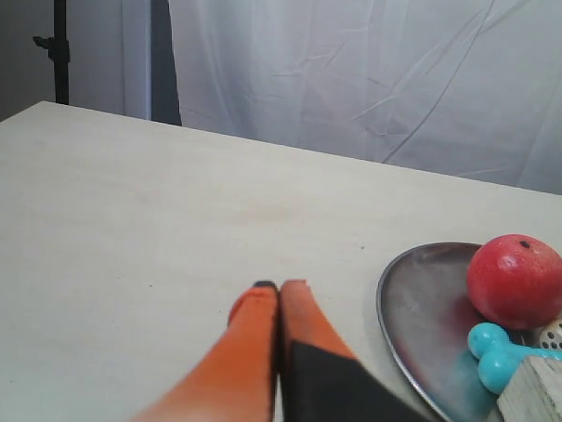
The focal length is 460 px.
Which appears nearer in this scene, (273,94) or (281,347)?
(281,347)

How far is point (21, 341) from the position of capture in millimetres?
337

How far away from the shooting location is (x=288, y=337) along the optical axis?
92 mm

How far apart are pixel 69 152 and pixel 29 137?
0.07 meters

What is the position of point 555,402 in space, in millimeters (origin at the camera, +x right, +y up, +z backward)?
(170, -119, -294)

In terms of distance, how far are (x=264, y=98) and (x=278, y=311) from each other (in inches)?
29.97

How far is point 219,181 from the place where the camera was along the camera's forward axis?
58.3cm

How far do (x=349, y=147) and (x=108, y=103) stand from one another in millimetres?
523

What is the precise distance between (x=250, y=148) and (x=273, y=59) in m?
0.20

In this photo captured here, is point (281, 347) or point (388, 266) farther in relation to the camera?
point (388, 266)

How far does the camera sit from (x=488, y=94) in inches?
30.84

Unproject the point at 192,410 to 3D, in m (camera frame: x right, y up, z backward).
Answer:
(-0.012, -0.027, -0.065)

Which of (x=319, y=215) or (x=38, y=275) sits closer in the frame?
(x=38, y=275)

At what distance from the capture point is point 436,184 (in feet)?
2.21

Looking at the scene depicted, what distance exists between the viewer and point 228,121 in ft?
2.84

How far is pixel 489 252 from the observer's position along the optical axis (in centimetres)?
41.9

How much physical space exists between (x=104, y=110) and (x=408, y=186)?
0.67 metres

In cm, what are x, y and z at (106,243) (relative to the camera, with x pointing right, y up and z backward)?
(-16.9, -3.2, -44.4)

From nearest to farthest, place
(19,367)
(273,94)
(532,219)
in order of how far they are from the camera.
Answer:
(19,367) → (532,219) → (273,94)

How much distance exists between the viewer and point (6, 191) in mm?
494

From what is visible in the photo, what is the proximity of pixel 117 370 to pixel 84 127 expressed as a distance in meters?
0.44

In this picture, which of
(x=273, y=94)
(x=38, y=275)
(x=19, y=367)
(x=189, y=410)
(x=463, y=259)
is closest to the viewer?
(x=189, y=410)

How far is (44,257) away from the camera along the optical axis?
41.6cm
